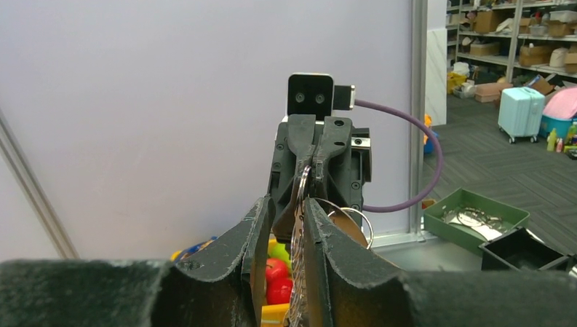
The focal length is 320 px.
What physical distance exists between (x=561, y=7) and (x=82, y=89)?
5.36 m

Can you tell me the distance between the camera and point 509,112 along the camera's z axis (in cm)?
327.1

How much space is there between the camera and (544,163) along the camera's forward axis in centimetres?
278.5

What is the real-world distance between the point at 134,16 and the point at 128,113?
0.738 ft

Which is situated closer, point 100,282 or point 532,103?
point 100,282

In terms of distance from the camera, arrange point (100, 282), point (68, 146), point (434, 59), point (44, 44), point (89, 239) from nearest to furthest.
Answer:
point (100, 282) < point (44, 44) < point (68, 146) < point (89, 239) < point (434, 59)

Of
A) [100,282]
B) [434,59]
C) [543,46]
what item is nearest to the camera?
[100,282]

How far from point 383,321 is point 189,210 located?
90.9 centimetres

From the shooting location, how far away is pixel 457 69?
524.6 centimetres

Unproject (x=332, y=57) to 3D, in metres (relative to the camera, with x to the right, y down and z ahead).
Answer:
(0.105, -0.249, 0.746)

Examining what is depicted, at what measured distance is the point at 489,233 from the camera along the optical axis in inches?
34.35

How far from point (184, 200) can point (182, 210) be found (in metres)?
0.03

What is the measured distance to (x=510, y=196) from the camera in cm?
241.6

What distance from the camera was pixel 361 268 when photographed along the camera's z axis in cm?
7.5

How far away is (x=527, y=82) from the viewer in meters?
3.99

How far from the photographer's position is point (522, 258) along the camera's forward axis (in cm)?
76.8

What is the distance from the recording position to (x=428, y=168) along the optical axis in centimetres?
299.1

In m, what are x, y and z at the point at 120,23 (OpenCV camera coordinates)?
(-0.372, -0.309, 0.694)

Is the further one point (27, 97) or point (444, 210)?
point (444, 210)

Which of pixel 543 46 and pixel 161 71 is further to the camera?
pixel 543 46

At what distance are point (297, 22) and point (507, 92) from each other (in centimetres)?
348.2

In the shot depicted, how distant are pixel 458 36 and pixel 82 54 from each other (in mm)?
6556

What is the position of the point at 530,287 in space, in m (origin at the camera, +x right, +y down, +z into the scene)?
(0.026, 0.013, 0.034)
